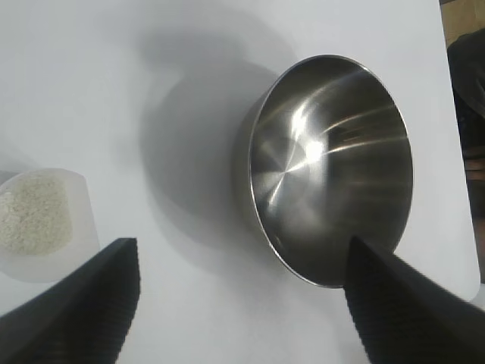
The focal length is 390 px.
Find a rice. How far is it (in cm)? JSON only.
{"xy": [35, 227], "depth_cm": 31.9}
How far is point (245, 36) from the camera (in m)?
0.43
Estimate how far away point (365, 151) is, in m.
0.44
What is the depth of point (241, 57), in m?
0.43
